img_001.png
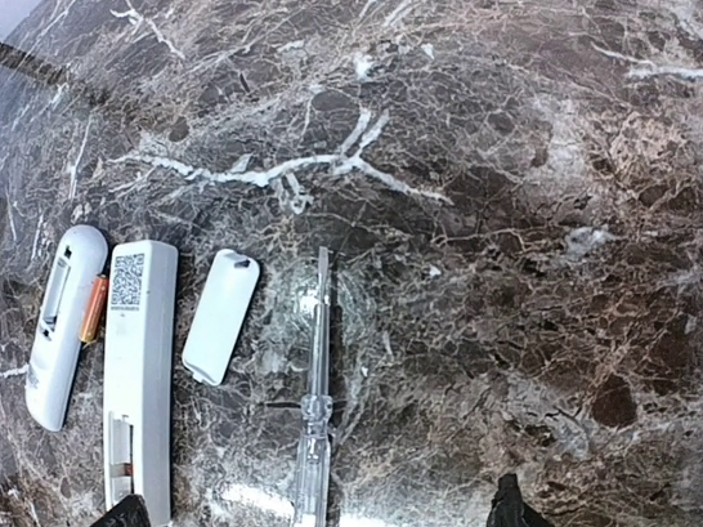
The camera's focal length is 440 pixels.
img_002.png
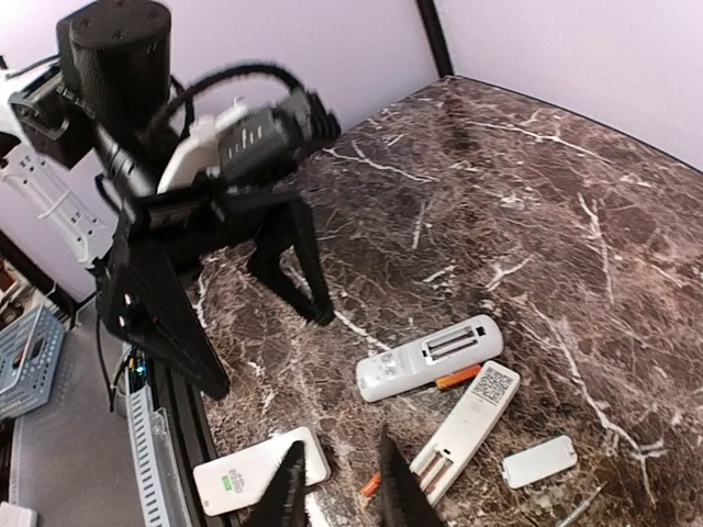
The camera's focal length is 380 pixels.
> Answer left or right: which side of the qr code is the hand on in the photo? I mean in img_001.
right
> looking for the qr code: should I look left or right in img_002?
right
